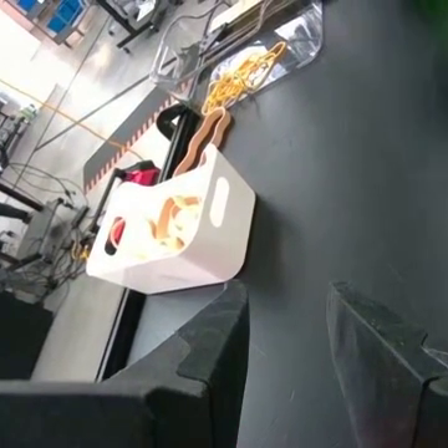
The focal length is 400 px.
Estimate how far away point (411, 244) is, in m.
0.325
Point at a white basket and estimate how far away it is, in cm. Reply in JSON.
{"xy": [208, 261], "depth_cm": 40.8}
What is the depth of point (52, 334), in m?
2.519
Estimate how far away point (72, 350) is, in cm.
227.7
